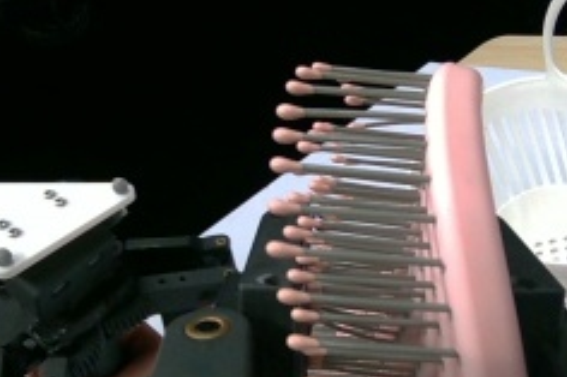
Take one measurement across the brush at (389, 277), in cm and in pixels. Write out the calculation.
Physical size ≈ 3.2 cm
Endpoints: (288, 281), (508, 273)
Size in the image = sqrt((508 - 288)^2 + (281 - 273)^2) = 220 px
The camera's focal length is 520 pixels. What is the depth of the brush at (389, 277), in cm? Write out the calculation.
Depth = focal length * physical size / size in the image = 520 * 3.2 / 220 = 7.6 cm
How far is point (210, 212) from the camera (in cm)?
111.8
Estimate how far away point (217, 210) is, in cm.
112.3
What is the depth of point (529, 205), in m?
0.31
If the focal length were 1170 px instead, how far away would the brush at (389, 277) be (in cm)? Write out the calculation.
Depth = focal length * physical size / size in the image = 1170 * 3.2 / 220 = 17.0 cm
